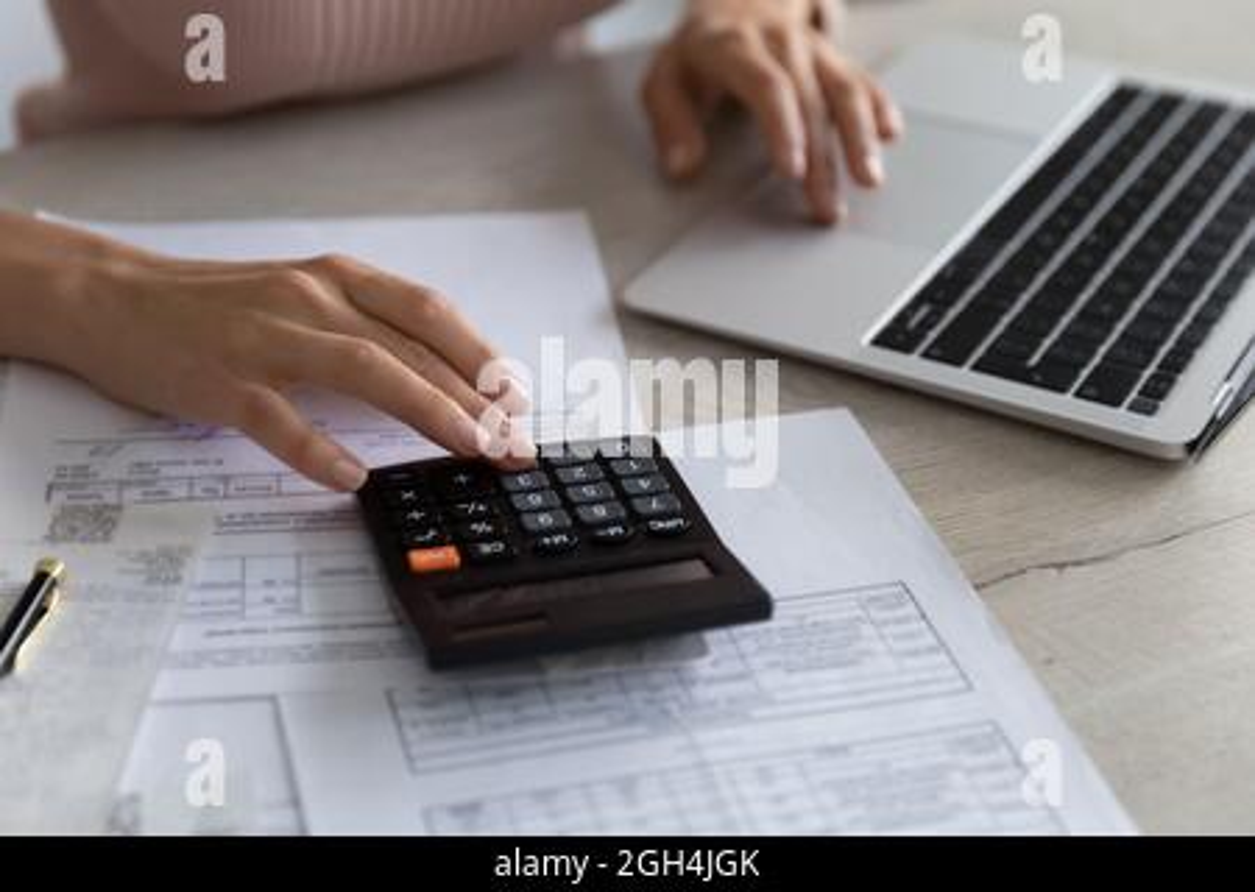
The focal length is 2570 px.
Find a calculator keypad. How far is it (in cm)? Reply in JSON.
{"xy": [528, 505], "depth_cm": 80.5}
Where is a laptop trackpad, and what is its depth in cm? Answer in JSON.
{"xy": [918, 185], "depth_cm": 102.9}
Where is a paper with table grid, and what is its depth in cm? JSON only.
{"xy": [734, 698], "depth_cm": 75.4}
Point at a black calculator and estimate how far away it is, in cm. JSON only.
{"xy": [553, 553], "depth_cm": 78.2}
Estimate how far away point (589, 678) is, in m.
0.756
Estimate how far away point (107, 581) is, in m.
0.794
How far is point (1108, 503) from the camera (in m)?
0.848
